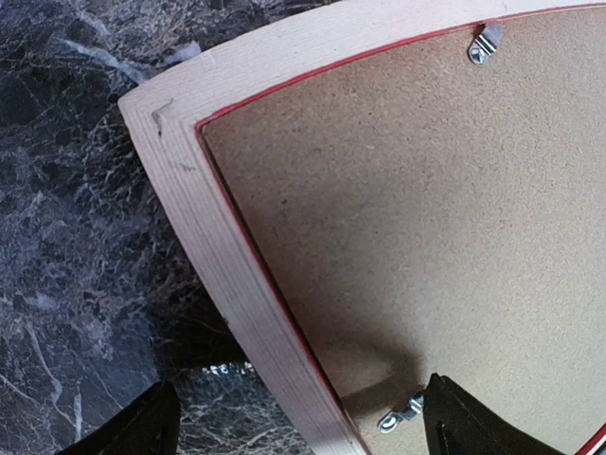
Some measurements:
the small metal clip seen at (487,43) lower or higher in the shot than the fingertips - higher
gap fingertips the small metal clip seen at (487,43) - 0.141 meters
